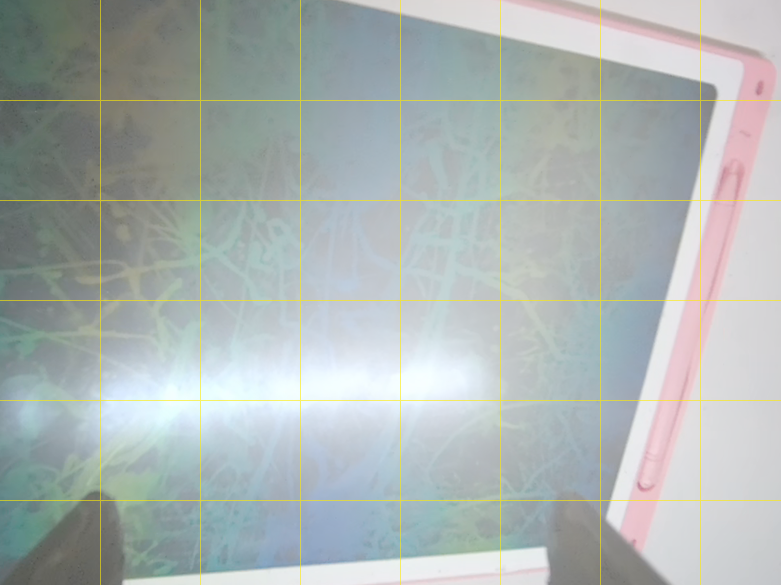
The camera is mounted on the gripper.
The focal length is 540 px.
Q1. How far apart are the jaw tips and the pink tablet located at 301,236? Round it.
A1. ~8 centimetres

